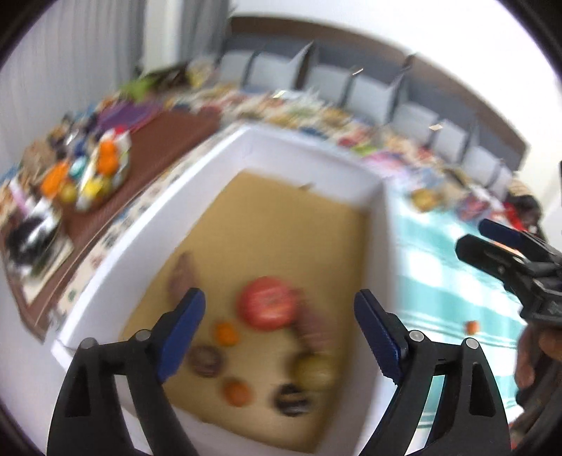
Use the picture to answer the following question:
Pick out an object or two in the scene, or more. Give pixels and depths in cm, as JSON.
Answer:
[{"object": "teal checked cloth", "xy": [438, 280], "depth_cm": 34.9}, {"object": "apple", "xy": [269, 303], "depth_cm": 22.5}, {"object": "white box", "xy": [380, 225], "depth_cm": 34.1}]

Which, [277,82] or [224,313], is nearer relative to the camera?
[224,313]

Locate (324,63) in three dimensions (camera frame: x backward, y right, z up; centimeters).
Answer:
(-98.9, 27.6, 101.1)

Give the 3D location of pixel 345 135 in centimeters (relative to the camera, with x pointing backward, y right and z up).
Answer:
(-86.5, 30.0, 42.7)

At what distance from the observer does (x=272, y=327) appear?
0.22m

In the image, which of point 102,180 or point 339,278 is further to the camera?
point 102,180

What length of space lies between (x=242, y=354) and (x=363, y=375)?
0.14m

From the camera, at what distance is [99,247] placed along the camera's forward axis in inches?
10.99

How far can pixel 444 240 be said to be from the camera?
428 mm

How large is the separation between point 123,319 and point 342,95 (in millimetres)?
1367

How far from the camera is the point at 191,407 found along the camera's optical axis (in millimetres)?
174

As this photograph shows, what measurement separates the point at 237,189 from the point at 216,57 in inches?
52.64

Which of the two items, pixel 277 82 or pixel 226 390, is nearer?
pixel 226 390

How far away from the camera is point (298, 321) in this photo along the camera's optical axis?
24.0 cm

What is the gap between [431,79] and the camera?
2.846 feet

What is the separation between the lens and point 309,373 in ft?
0.64

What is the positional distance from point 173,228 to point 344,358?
29.4 centimetres

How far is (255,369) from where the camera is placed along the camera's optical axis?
0.720ft
